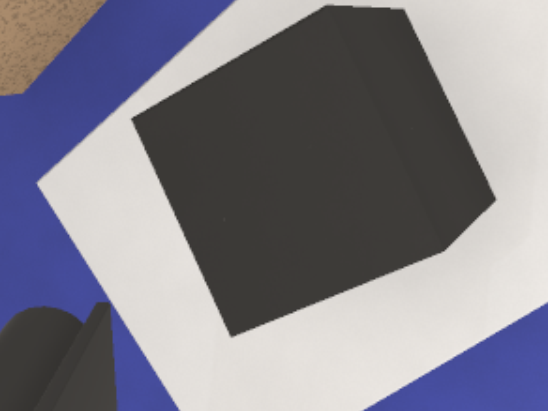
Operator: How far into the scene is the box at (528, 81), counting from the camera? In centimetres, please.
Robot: Roughly 21.0 centimetres
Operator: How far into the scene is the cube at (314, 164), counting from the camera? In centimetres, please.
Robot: Roughly 17.9 centimetres
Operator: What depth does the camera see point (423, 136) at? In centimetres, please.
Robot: Roughly 18.9 centimetres
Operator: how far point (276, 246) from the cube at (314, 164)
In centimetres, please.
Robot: Roughly 2.1 centimetres
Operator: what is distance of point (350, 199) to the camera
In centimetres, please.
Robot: Roughly 17.7 centimetres
